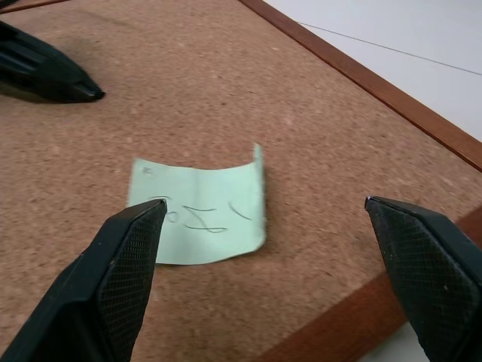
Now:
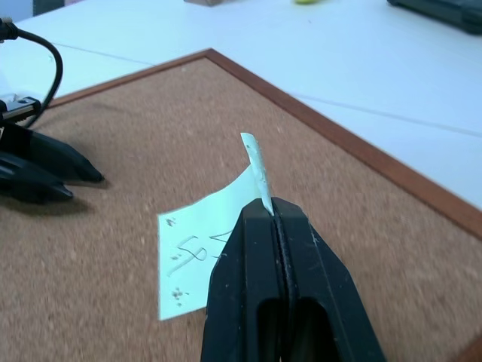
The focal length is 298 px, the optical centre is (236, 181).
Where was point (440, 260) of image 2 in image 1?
[421, 171]
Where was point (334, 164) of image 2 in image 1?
[327, 83]
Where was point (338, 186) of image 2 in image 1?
[330, 103]
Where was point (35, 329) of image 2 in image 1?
[18, 211]
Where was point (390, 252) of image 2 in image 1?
[375, 162]
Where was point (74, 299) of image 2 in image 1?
[58, 188]
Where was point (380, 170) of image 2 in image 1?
[373, 91]
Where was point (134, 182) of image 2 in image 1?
[120, 87]
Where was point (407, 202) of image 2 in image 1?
[395, 121]
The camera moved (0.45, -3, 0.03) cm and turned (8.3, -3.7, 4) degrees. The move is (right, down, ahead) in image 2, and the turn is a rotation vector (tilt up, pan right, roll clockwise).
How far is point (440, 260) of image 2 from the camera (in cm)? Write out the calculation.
Match in image 1: (421, 171)
Lens distortion: small
Without the rotation = (421, 171) rotated by (-8.3, 3.7, -4) degrees = (450, 201)
Shift in y = 201 − 260 = -59 px
Pixels from centre = 201 − 181 = 20 px
Depth = (focal length × move down − pixels from centre × move ahead) / shift = (298 × (-3) − 20 × 0.03) / (-59) = (-894 − 0.6) / (-59) = -894.6 / (-59) = 15.2 cm
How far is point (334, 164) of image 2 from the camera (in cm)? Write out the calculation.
Match in image 1: (327, 83)
Lens distortion: small
Without the rotation = (327, 83) rotated by (-8.3, 3.7, -4) degrees = (339, 121)
Shift in y = 121 − 164 = -43 px
Pixels from centre = 121 − 181 = -60 px
Depth = (focal length × move down − pixels from centre × move ahead) / shift = (298 × (-3) − (-60) × 0.03) / (-43) = (-894 − (-1.8)) / (-43) = -892.2 / (-43) = 20.7 cm
